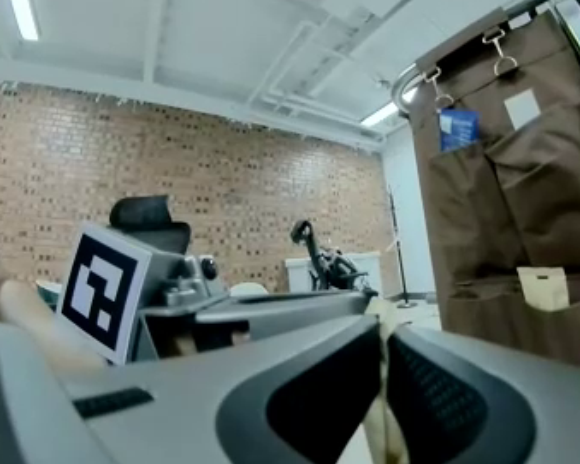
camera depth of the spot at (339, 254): 242.7 cm
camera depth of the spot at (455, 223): 28.5 cm
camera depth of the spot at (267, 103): 295.2 cm
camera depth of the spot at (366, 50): 208.6 cm
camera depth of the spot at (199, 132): 276.0 cm
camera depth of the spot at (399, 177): 334.9 cm
